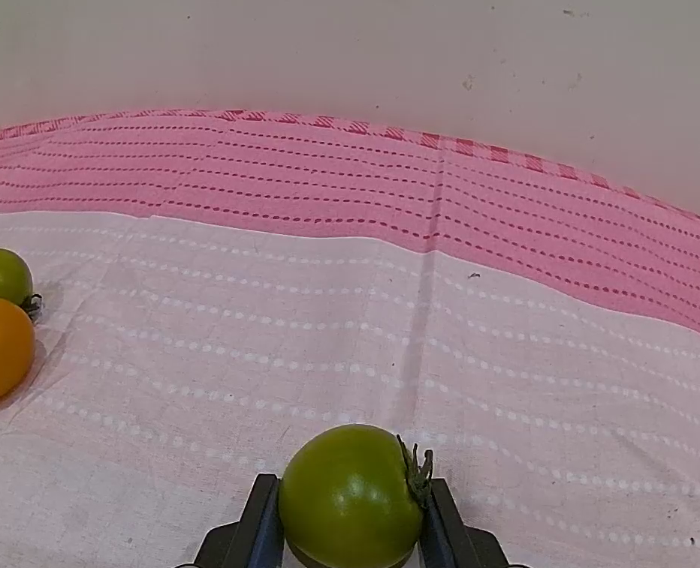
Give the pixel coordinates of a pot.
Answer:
not in view
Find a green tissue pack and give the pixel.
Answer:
no green tissue pack in this image
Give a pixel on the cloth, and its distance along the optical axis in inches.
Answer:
(577, 387), 6.2 inches
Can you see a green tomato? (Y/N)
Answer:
Y
